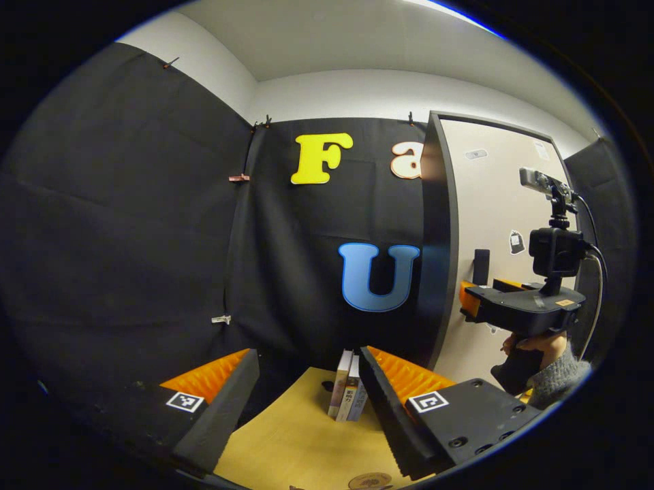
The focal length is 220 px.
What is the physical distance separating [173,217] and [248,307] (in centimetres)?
56.3

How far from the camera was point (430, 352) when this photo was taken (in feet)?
1.230

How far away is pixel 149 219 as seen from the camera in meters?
0.481

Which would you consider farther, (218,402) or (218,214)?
(218,214)

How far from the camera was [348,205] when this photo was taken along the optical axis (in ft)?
2.970

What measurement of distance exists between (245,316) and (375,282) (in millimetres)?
602

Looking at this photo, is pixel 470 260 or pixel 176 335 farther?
pixel 176 335

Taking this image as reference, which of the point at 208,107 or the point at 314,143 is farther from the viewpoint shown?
the point at 314,143

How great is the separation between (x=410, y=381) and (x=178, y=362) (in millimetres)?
795

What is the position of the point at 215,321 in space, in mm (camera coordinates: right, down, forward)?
(-441, 351, 741)

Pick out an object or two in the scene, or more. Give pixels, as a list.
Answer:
- table (297, 443)

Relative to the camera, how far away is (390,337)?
0.793 meters

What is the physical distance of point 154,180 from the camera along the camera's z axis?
0.484m

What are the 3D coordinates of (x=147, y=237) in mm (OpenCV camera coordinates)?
(-520, -27, 477)

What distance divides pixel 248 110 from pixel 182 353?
170.7cm

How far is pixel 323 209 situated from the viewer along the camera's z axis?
923 millimetres

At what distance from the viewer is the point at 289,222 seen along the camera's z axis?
36.94 inches

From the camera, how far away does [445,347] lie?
1.152 ft
